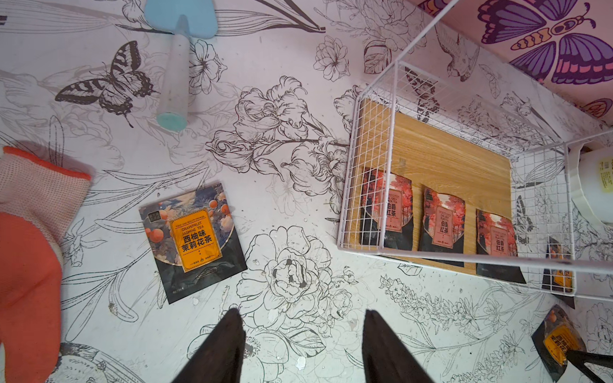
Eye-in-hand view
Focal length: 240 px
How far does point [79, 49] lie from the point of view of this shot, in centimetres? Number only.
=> 23.2
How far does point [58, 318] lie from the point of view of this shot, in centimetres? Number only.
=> 19.4
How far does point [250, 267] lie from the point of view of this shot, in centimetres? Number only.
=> 25.5
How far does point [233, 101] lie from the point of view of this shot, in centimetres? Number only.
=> 27.5
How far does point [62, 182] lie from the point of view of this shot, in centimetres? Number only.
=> 20.4
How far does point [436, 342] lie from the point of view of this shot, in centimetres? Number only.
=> 31.5
